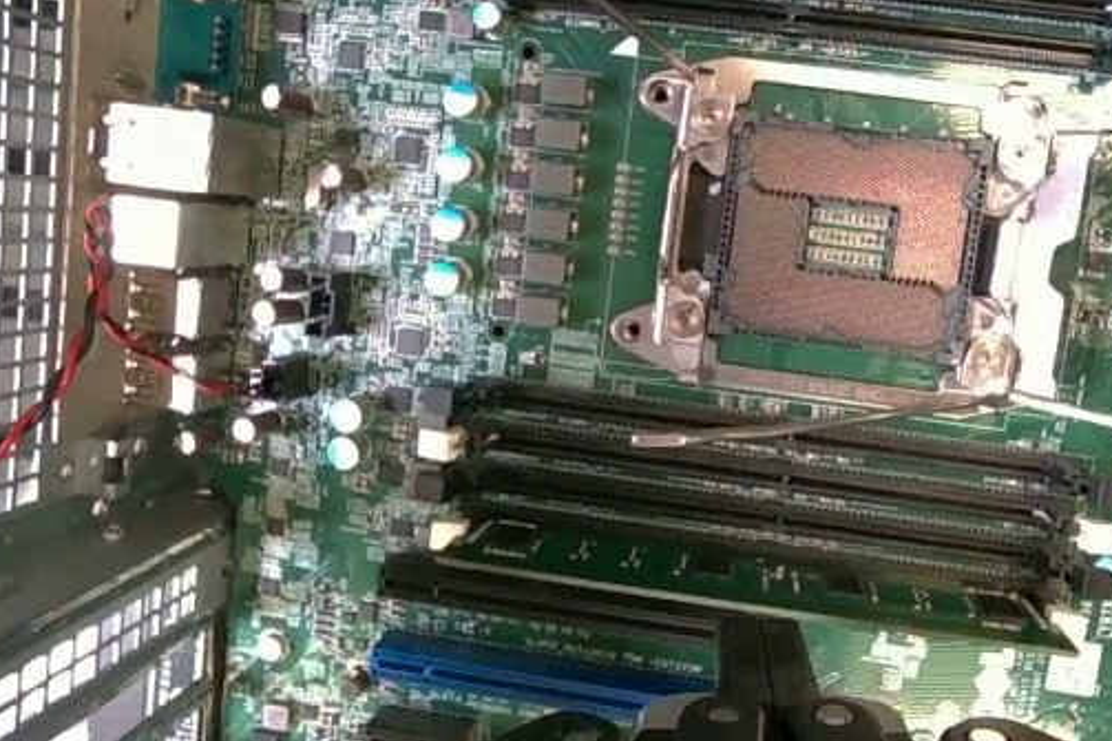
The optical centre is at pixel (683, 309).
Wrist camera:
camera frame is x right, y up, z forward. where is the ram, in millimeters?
(13, -60, 200)

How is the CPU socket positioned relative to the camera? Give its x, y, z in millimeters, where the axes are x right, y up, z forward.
(38, 18, 203)

